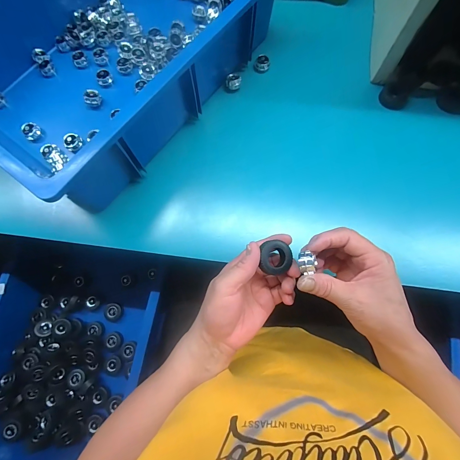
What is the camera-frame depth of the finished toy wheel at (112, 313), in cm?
54.5
